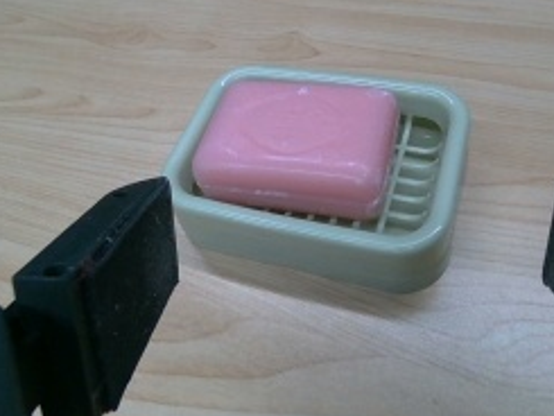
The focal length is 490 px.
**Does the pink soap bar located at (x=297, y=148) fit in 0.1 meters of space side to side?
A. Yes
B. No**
A

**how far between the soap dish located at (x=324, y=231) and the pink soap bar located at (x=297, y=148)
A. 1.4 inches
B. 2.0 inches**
A

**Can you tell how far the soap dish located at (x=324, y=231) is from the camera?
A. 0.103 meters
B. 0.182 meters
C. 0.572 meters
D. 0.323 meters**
B

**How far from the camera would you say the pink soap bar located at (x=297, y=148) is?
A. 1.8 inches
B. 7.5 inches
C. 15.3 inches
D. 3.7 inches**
B

